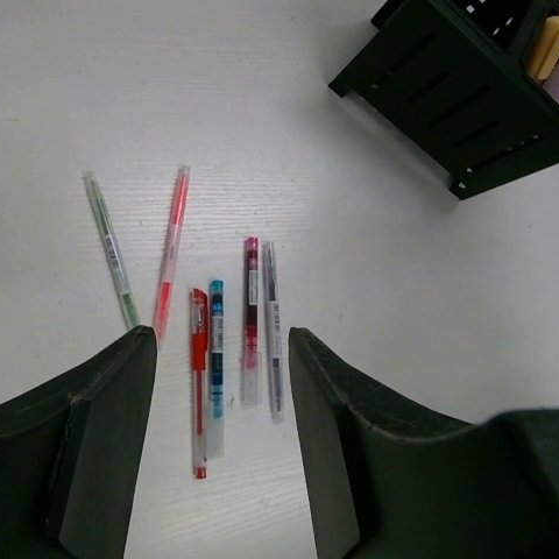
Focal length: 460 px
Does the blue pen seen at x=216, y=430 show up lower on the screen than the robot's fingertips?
Yep

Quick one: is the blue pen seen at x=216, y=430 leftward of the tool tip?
Yep

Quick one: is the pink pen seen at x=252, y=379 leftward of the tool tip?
Nope

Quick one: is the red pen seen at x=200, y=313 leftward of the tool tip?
Yep

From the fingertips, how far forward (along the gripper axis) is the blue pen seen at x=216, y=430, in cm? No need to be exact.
6 centimetres

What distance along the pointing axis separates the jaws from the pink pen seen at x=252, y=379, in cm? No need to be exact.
10 centimetres

